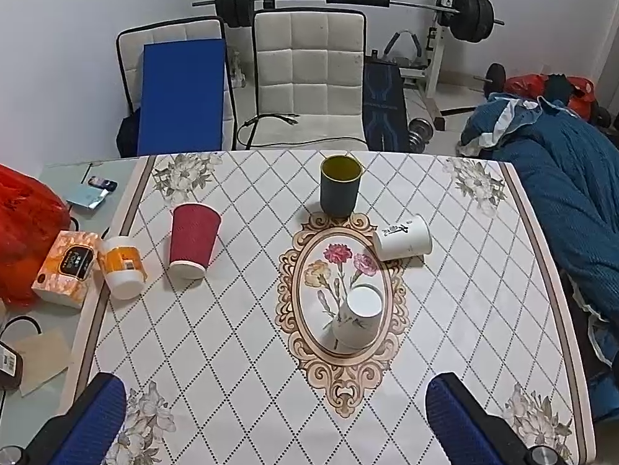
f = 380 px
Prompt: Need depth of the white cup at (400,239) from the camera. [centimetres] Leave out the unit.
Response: 62.7

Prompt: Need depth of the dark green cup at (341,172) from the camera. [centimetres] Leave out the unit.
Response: 68.3

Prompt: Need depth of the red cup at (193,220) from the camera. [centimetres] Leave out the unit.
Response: 64.9

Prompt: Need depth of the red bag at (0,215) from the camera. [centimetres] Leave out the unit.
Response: 58.2

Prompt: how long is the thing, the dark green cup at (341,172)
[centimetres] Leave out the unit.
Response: 12.0

